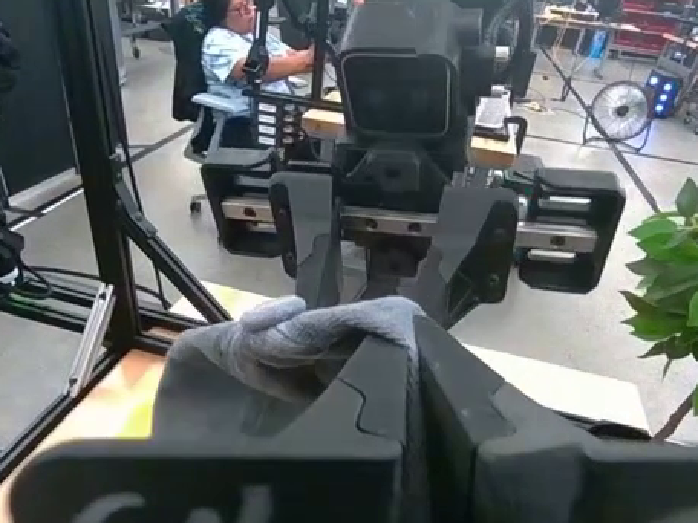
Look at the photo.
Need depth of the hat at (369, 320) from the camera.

Roughly 10.5 cm.

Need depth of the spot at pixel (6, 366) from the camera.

Roughly 188.5 cm.

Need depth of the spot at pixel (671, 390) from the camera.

Roughly 205.9 cm.

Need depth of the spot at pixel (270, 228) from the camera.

Roughly 27.0 cm.

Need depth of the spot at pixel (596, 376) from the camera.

Roughly 78.2 cm.

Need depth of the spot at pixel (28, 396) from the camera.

Roughly 176.4 cm.

